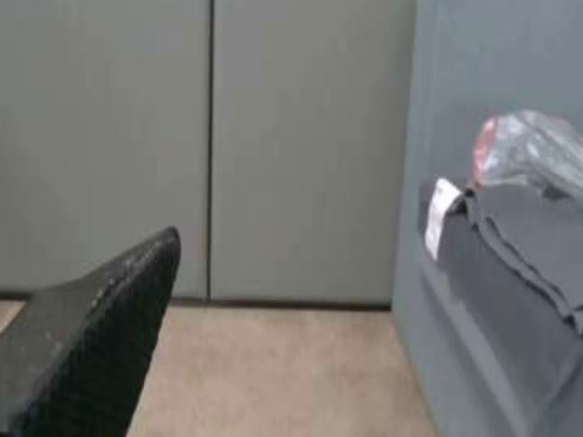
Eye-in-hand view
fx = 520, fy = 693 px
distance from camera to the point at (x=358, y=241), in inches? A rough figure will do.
The camera is 48 in from the point at (x=358, y=241).

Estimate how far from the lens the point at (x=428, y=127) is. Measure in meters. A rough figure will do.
Approximately 0.96 m.

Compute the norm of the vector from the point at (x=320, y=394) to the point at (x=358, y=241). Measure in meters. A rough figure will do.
The distance is about 0.36 m.

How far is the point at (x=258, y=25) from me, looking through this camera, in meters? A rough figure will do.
The camera is 1.10 m from the point at (x=258, y=25).

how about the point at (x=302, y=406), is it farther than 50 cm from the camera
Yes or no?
Yes

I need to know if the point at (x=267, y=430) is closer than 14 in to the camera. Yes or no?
No

